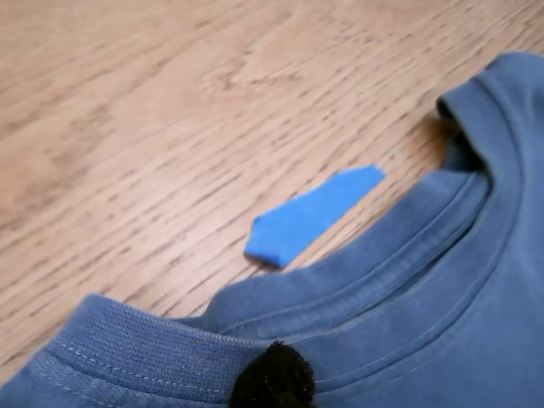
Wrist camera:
### How much is the width of the tiny bright-blue scrap? In cm, please. Tell me briefly.
I'd estimate 1.7 centimeters.

### Distance of the tiny bright-blue scrap from the lens? In cm, please. Tell me briefly.
Looks like 13.3 centimeters.

